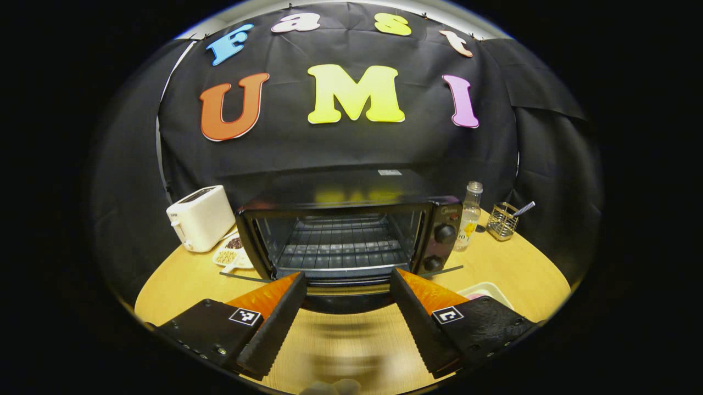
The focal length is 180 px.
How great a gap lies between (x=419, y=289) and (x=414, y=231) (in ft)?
0.498

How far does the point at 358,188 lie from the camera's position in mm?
261

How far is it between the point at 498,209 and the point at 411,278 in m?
0.428

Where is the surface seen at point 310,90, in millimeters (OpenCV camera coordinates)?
(-129, -411, 449)

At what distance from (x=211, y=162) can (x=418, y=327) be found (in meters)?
0.715

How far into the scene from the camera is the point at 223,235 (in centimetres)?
42.2

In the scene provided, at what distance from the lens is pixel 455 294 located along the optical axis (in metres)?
0.085

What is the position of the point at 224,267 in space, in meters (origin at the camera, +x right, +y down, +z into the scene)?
(-0.290, 0.173, 0.302)

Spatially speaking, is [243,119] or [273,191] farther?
[243,119]

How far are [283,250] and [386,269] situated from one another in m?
0.195

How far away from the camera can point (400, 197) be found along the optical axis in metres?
0.217

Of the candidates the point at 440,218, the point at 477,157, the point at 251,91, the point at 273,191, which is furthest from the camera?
the point at 477,157

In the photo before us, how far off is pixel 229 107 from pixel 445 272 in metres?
0.821

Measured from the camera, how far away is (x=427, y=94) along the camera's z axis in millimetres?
481

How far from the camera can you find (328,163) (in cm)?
53.1

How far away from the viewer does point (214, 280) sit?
259 mm

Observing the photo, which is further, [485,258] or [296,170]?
[296,170]

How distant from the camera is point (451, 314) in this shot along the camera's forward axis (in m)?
0.060

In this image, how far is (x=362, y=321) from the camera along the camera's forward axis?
206 millimetres

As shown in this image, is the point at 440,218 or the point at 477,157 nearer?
the point at 440,218

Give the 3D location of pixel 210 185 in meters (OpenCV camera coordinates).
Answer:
(-0.515, -0.071, 0.494)

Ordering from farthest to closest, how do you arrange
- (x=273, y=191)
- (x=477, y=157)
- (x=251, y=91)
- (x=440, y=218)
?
(x=477, y=157), (x=251, y=91), (x=273, y=191), (x=440, y=218)

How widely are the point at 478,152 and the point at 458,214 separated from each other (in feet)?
1.914
